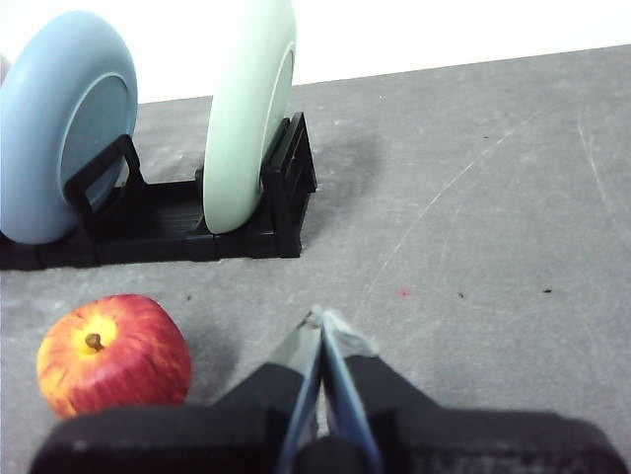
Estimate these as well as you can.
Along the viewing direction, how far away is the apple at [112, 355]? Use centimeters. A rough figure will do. Around 21 cm.
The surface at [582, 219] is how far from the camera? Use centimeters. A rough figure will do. Around 34 cm.
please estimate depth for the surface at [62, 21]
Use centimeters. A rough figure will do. Around 31 cm.
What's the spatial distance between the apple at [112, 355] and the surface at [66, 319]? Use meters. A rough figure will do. Around 0.04 m.
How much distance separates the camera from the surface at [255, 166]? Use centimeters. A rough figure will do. Around 30 cm.
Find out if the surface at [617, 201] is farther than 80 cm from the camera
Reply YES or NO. NO.
